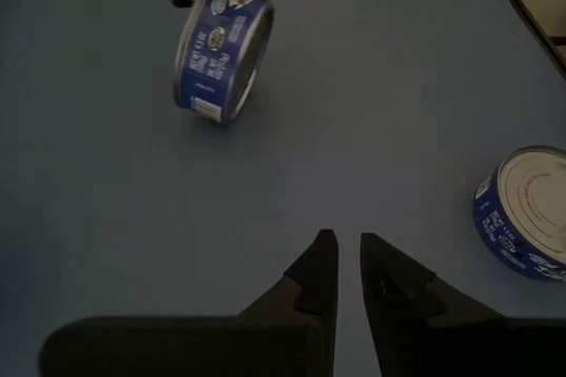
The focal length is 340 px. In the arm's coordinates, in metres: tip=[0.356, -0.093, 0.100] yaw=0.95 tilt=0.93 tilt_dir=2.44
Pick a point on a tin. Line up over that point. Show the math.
Tin: pixel (553, 216)
Going straight down, the gripper lands at: (321, 320)
Offset right in the image ≈ 0.140 m
Offset up in the image ≈ 0.057 m
Image right, in the arm's axes = (cos(yaw), sin(yaw)) = (cos(0.95), sin(0.95)) = (0.582, 0.813)
Image up, in the arm's axes = (-sin(yaw), cos(yaw)) = (-0.813, 0.582)
Move = offset right * image right + offset up * image up = 0.140 * (0.582, 0.813) + 0.057 * (-0.813, 0.582) = (0.035, 0.147) m
Goal = tip + move = (0.356, -0.093) + (0.035, 0.147) = (0.391, 0.054) m
Length of the move = sqrt(0.035^2 + 0.147^2) = 0.151 m
Already lined up (within 0.02 m)? 0.151 >= 0.02, so no
